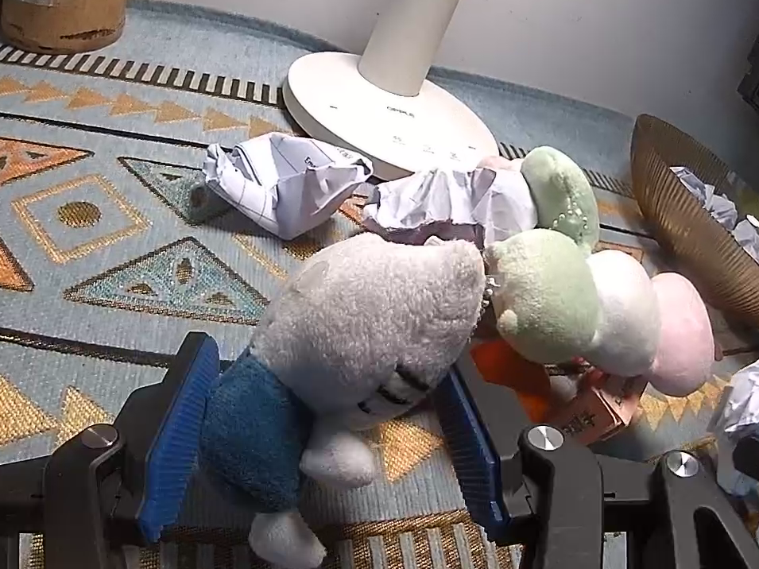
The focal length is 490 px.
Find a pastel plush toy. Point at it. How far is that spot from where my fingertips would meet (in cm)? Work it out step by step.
Where the fingertips would meet: at (318, 344), depth ≈ 13.1 cm
Pastel plush toy: at (365, 330), depth ≈ 9.1 cm
Ahead = object depth - fingertip depth = 9.1 - 13.1 = -4.0 cm
Right of the fingertips ≈ 0.9 cm
Down from the fingertips ≈ -1.3 cm
Straight-line distance = √(ahead² + right² + down²) = √((-4.0)² + 0.9² + (-1.3)²) = 4.3 cm
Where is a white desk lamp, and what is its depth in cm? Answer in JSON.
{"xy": [374, 103], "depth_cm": 32.5}
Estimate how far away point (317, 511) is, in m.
0.134
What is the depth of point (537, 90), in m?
0.458
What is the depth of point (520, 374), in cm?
15.9
